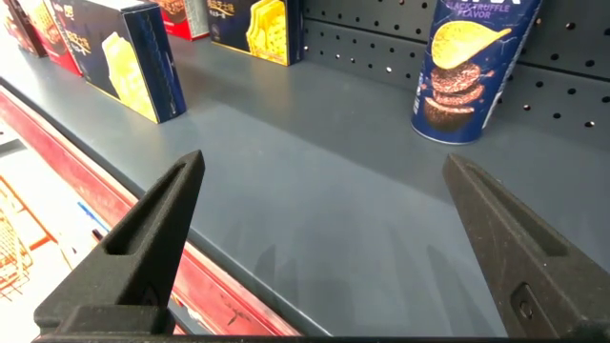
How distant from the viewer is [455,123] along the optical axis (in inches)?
11.49

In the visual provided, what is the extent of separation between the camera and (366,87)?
0.396 metres

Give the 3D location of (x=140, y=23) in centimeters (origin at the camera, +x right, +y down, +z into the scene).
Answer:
(-14.4, -13.1, 27.3)

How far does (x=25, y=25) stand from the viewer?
461 mm

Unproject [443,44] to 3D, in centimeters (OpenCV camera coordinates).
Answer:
(11.7, -10.6, 26.0)

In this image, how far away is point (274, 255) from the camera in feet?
0.650

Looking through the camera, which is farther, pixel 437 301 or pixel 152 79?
pixel 152 79

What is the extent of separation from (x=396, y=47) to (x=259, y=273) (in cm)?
33.4

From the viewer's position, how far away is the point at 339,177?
0.258 meters

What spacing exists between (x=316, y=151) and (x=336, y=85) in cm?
14.7

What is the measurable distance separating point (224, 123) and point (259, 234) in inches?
6.10

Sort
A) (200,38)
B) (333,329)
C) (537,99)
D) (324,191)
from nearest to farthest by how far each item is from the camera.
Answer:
(333,329), (324,191), (537,99), (200,38)

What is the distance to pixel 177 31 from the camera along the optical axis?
1.819 feet

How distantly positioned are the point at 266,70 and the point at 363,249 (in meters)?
0.310

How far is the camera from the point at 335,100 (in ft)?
1.198

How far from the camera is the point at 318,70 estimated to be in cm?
43.5

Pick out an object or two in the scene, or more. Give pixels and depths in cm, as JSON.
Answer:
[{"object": "blue chips can", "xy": [468, 66], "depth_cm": 25.9}]

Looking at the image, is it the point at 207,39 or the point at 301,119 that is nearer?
the point at 301,119
